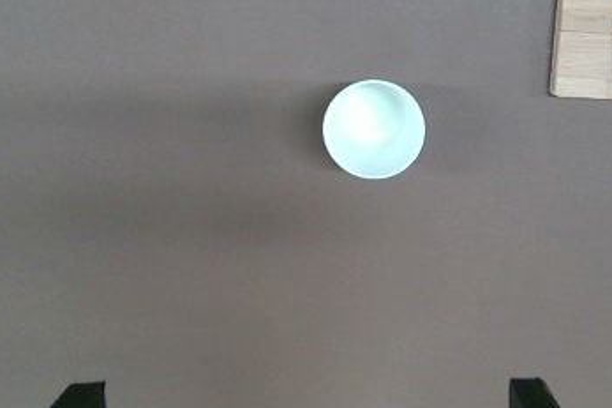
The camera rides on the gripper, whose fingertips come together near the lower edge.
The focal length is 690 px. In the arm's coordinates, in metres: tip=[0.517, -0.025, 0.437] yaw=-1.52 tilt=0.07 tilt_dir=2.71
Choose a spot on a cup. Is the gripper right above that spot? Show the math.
Cup: at (374, 120)
Going straight down, the gripper lands at: (352, 123)
Error right in the picture: about 0.019 m
Error up in the picture: about 0.002 m
Picture right, in the arm's axes = (cos(yaw), sin(yaw)) = (cos(-1.52), sin(-1.52)) = (0.051, -0.999)
Picture up, in the arm's axes = (-sin(yaw), cos(yaw)) = (0.999, 0.051)
Move = error right * picture right + error up * picture up = 0.019 * (0.051, -0.999) + 0.002 * (0.999, 0.051) = (0.003, -0.019) m
New position = tip + move = (0.517, -0.025) + (0.003, -0.019) = (0.520, -0.044) m
Length of the move = sqrt(0.003^2 + (-0.019)^2) = 0.019 m
Lined up (within 0.02 m)? 0.019 < 0.02, so yes
